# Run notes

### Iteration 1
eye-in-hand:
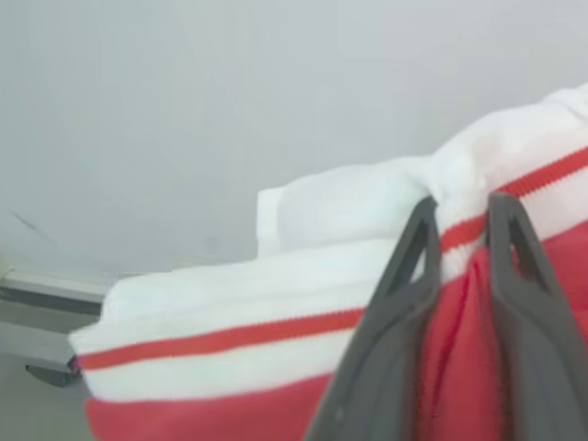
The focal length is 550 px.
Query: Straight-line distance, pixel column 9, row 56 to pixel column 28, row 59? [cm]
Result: 2.2

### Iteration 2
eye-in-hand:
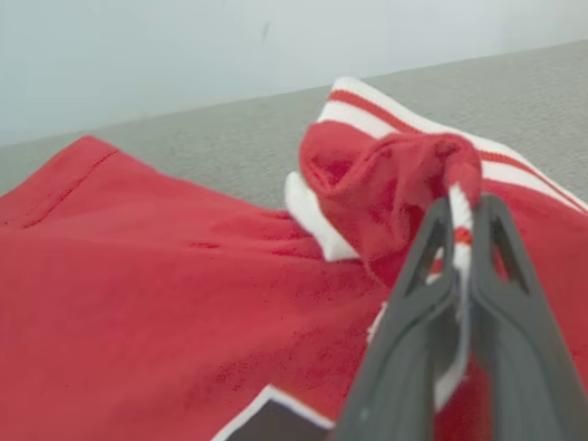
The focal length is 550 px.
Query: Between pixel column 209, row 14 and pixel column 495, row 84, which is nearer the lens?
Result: pixel column 495, row 84
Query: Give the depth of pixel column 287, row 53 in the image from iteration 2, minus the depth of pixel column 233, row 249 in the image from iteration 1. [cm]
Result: -8.9
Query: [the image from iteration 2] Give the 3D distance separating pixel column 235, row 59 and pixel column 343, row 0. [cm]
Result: 12.4
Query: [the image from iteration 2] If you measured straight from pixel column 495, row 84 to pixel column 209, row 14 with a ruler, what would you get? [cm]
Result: 28.2
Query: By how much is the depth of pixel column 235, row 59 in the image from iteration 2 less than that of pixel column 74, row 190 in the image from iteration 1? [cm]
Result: 14.6
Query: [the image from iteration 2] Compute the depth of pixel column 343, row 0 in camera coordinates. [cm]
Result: 55.8
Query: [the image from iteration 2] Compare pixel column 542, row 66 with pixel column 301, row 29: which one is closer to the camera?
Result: pixel column 542, row 66
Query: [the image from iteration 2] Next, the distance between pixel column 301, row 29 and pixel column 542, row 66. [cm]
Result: 25.4
